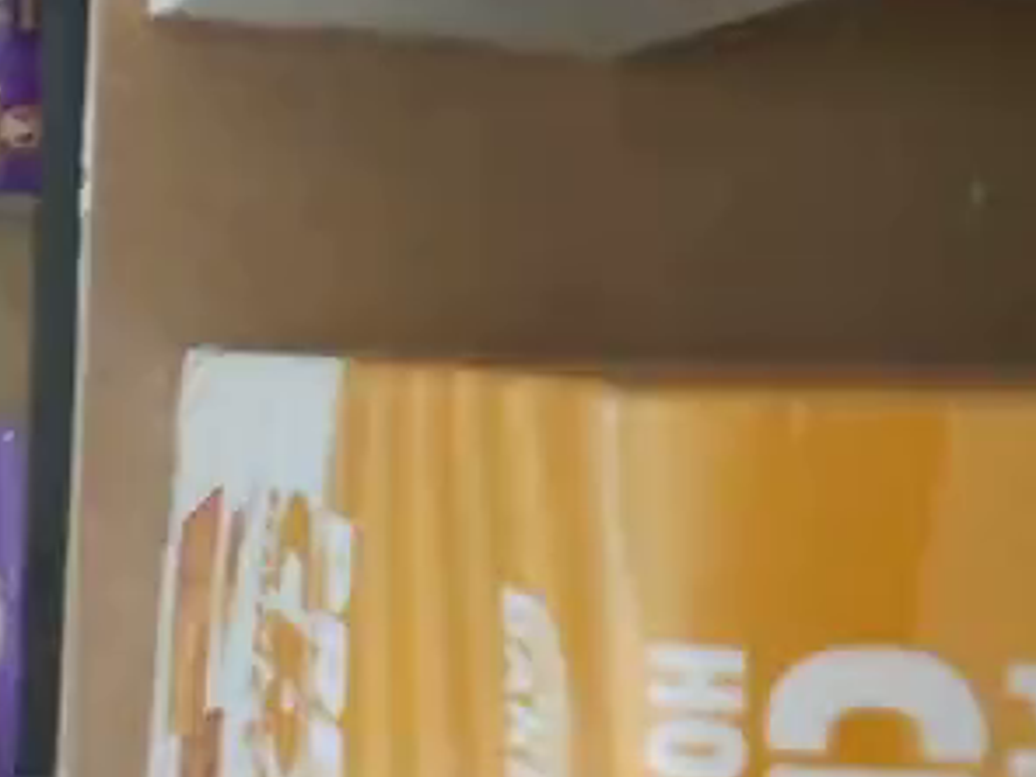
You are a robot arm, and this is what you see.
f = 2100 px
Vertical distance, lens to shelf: 30.8 centimetres
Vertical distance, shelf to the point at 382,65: 0.0 centimetres
